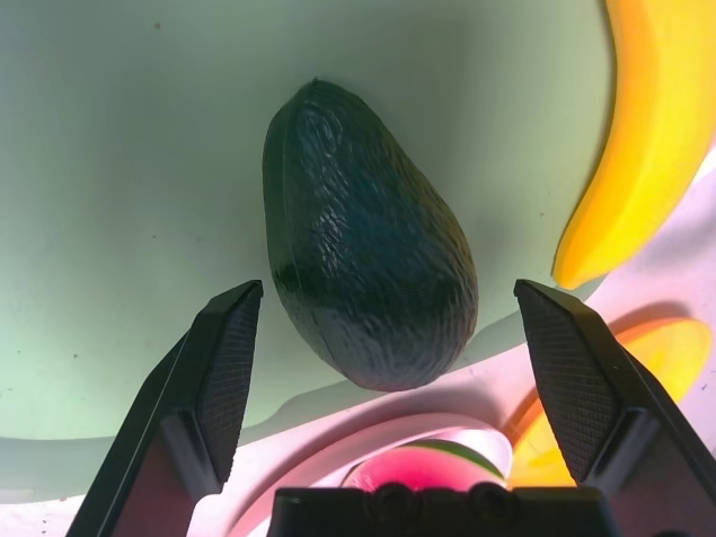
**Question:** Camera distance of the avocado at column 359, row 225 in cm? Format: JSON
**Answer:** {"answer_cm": 11.1}

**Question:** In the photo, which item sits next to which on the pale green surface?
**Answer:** The avocado is next to the banana.

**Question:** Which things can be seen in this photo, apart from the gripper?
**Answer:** Avocado, banana, watermelon piece, orange-yellow piece, pale green surface, pink dish

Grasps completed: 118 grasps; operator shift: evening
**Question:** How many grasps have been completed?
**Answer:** 118 grasps

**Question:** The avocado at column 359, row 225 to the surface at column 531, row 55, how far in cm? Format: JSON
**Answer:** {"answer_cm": 9.7}

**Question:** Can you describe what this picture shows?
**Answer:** A dark two-fingered gripper is positioned over a dark green avocado on a pale green surface, with a banana, a piece of watermelon and an orange-yellow piece nearby.

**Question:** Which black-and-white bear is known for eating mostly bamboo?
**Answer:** The giant panda

